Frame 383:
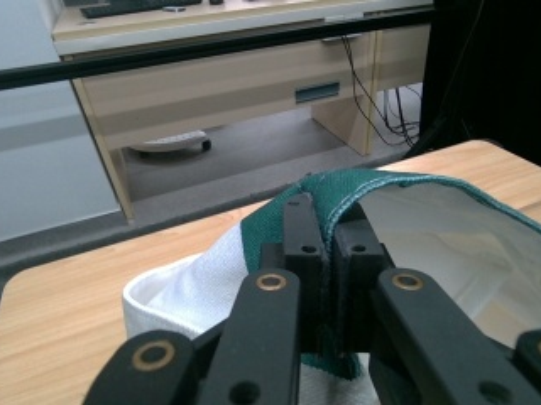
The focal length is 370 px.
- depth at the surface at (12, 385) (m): 0.35
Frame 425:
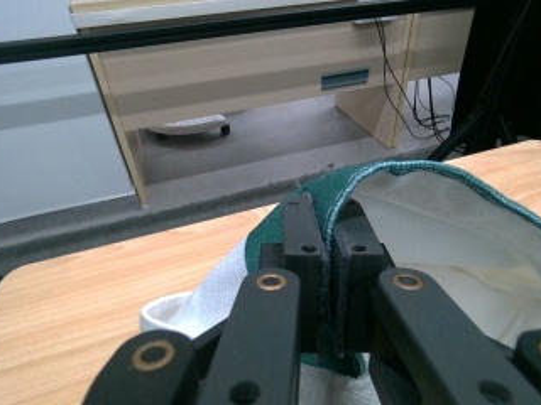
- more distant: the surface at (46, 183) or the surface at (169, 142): surface at (169, 142)
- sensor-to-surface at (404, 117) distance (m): 1.68
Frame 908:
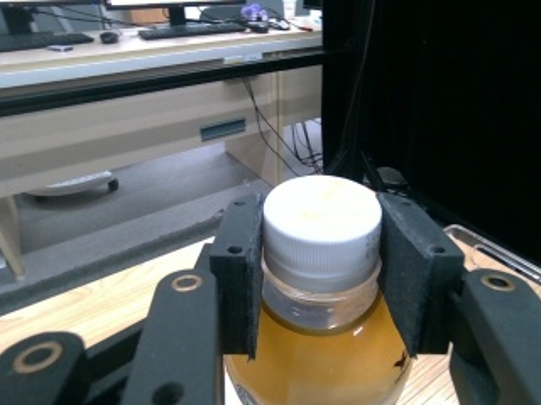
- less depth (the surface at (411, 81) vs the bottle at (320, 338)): bottle at (320, 338)
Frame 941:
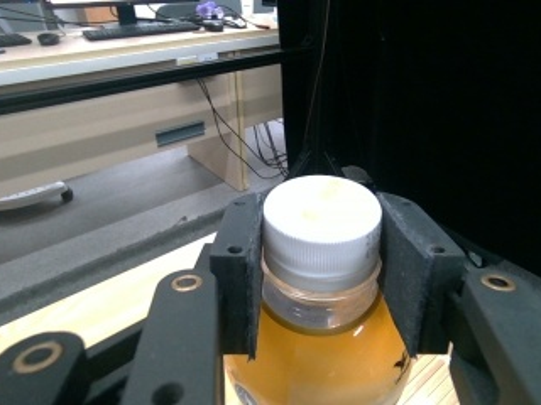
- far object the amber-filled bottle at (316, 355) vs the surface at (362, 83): surface at (362, 83)
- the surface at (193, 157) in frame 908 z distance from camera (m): 2.22
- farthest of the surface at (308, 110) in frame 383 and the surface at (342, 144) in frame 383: surface at (308, 110) in frame 383
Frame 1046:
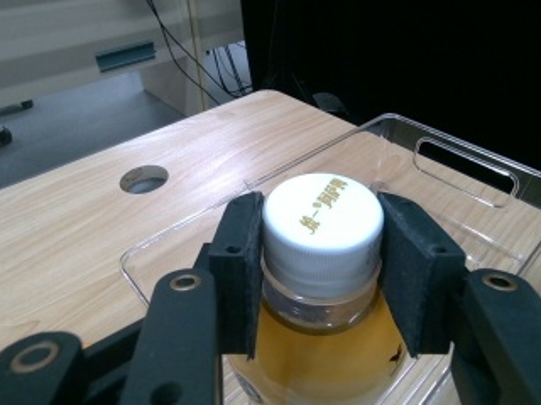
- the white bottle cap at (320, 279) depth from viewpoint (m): 0.08
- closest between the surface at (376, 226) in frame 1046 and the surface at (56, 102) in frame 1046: surface at (376, 226) in frame 1046
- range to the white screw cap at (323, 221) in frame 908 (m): 0.08
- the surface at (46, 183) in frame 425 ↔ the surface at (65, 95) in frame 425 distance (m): 0.34
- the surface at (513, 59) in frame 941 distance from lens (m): 1.05
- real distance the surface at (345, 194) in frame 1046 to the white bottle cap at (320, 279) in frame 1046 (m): 0.02
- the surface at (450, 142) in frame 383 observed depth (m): 1.54
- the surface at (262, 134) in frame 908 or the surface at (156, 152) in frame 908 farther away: surface at (262, 134) in frame 908
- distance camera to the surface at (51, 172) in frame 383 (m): 1.32
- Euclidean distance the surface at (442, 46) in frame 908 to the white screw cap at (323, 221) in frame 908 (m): 1.51
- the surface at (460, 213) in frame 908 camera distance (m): 1.49
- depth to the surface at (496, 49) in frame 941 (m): 1.07
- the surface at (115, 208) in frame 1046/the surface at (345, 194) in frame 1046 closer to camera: surface at (345, 194) in frame 1046
